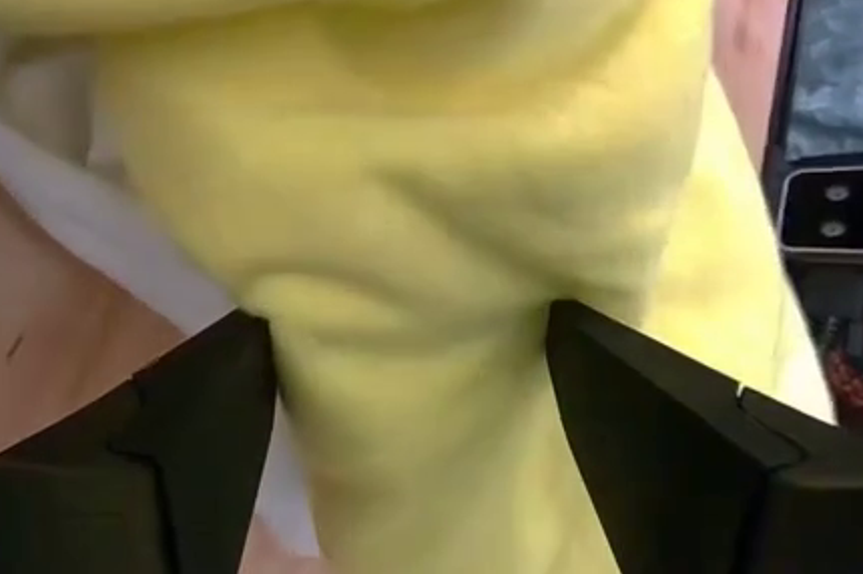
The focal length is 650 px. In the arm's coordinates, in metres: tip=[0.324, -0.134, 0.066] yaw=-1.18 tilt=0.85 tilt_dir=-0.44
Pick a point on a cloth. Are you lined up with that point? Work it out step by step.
Cloth: pixel (410, 356)
Going straight down, the gripper lands at: (415, 335)
Offset right in the image ≈ -0.006 m
Offset up in the image ≈ -0.004 m
Image right, in the arm's axes = (cos(yaw), sin(yaw)) = (cos(-1.18), sin(-1.18)) = (0.381, -0.925)
Image up, in the arm's axes = (-sin(yaw), cos(yaw)) = (0.925, 0.381)
Move = offset right × image right + offset up × image up = -0.006 × (0.381, -0.925) + (-0.004) × (0.925, 0.381) = (-0.006, 0.004) m
Target = tip + move = (0.324, -0.134) + (-0.006, 0.004) = (0.318, -0.130) m
Distance to move = √((-0.006)² + 0.004²) = 0.007 m
Lined up (within 0.02 m)? 0.007 < 0.02, so yes
